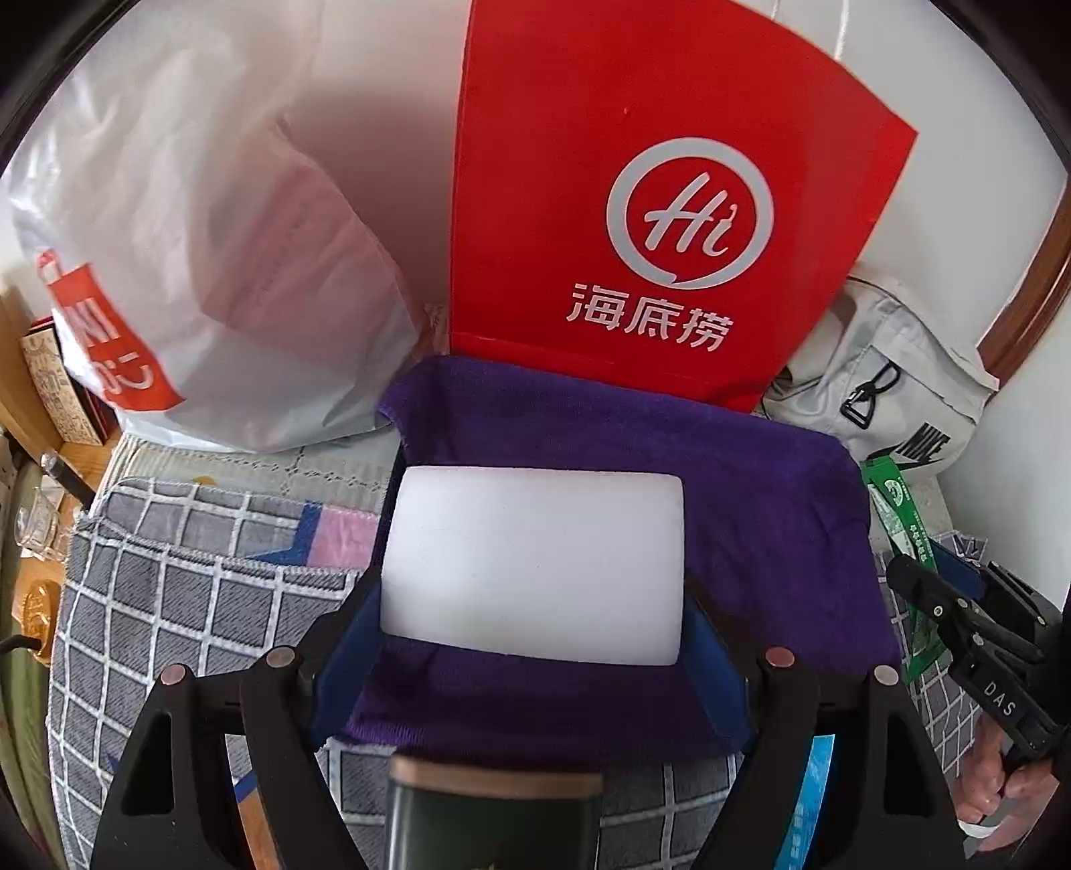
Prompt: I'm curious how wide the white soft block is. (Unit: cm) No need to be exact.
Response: 5 centimeters

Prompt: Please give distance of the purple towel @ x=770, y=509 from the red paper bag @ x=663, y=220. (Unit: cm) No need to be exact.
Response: 21 centimeters

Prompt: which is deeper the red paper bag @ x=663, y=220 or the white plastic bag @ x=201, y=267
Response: The red paper bag

